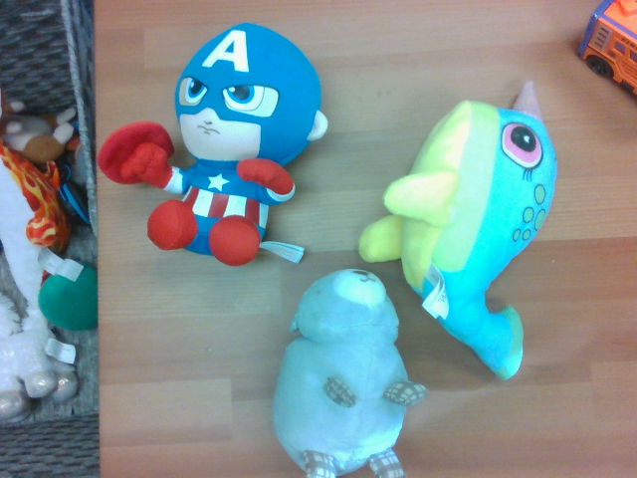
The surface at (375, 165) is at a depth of 46 centimeters.
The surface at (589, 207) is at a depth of 45 centimeters.
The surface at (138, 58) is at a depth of 48 centimeters.
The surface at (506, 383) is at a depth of 44 centimeters.
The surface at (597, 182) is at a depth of 45 centimeters.
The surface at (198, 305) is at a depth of 46 centimeters.
